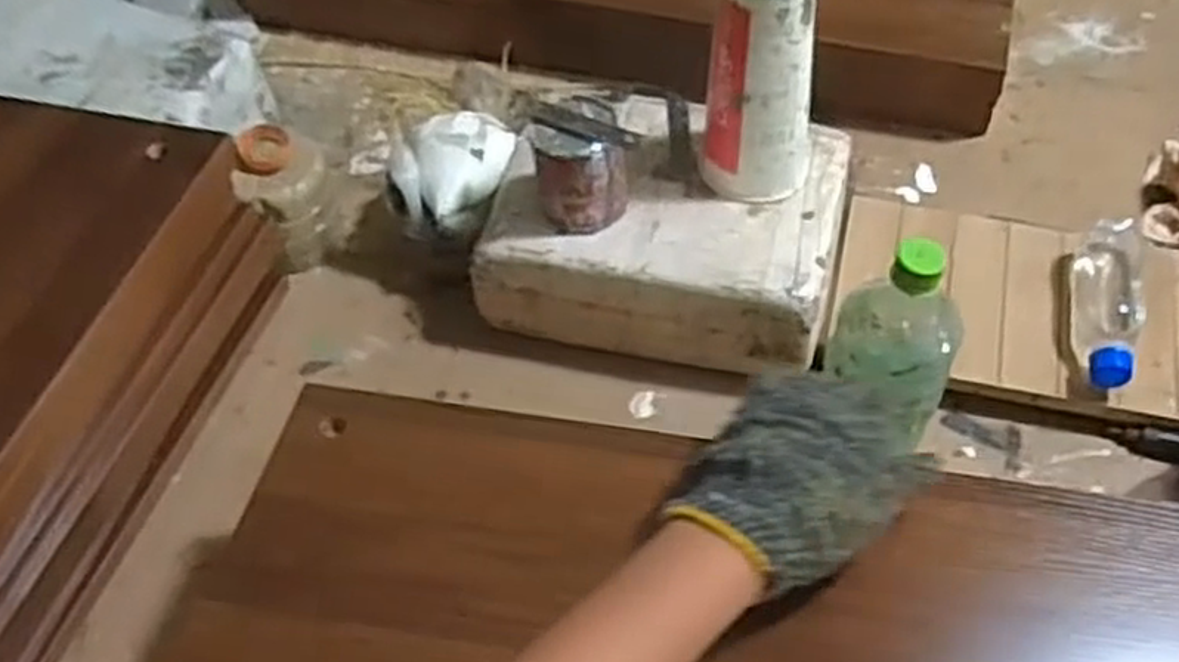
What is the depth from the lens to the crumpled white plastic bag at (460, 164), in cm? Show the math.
Edge pixels: (387, 167), (509, 167)
True span parallel to the image plane: about 9.7 cm
Span in the image = 509 - 387 = 122 px
Focal length: about 1050 px
Depth = focal length * true span / span in the image = 1050 * 9.7 / 122 = 83.5 cm
